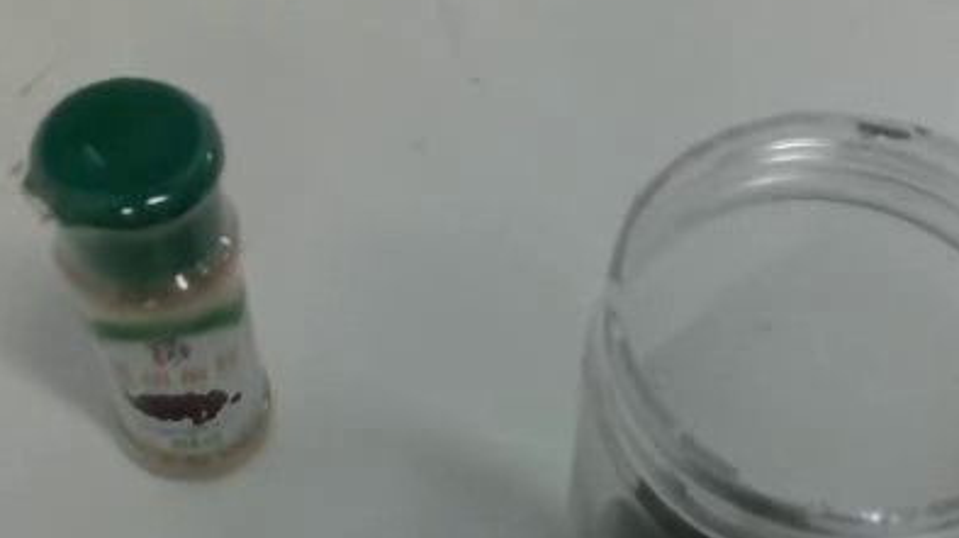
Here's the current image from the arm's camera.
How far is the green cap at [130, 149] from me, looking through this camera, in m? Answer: Close to 0.288 metres.
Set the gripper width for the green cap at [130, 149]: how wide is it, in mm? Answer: About 36 millimetres, judging by the image.
